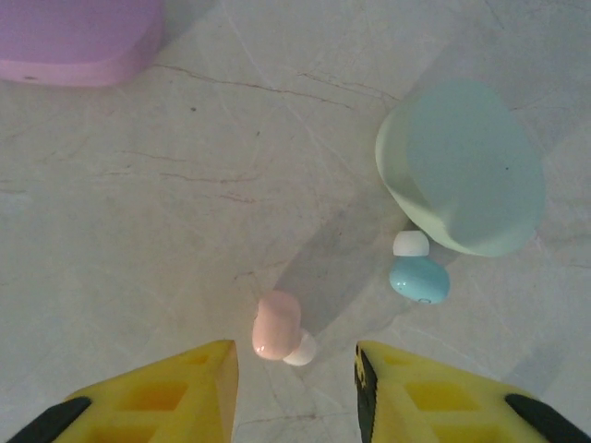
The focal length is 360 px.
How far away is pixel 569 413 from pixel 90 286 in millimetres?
203

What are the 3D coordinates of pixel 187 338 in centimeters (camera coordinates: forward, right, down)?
(11.7, -3.3, 3.7)

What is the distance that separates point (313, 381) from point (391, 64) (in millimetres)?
116

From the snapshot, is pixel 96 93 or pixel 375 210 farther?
pixel 375 210

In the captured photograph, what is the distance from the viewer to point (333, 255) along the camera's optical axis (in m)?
0.127

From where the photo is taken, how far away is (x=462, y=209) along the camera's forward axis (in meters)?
0.110

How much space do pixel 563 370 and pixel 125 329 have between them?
0.181 metres

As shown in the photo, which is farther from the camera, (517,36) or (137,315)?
(517,36)

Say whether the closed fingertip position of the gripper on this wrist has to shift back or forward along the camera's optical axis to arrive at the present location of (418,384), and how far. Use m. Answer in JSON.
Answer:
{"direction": "back", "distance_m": 0.024}

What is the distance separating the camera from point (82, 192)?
106 millimetres

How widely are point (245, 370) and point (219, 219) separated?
5.2 cm

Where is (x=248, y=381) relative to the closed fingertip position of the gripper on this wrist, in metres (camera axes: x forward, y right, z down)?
(0.030, -0.016, 0.019)

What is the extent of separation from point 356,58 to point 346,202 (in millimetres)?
49

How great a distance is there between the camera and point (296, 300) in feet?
0.411

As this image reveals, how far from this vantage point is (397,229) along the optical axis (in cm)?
13.2

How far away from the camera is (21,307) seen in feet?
0.342

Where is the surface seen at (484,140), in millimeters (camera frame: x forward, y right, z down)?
(109, 58, -25)

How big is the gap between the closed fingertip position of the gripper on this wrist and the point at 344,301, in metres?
0.041

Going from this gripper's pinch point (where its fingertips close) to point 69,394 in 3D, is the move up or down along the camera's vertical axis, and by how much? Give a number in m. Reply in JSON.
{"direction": "down", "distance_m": 0.017}

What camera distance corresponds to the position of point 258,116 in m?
0.117

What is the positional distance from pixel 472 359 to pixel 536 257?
0.164 feet

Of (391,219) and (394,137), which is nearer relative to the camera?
(394,137)

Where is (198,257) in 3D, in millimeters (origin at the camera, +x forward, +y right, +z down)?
(116, -30, 11)

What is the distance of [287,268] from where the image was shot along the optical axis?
0.123 m

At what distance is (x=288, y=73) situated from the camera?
0.118 metres
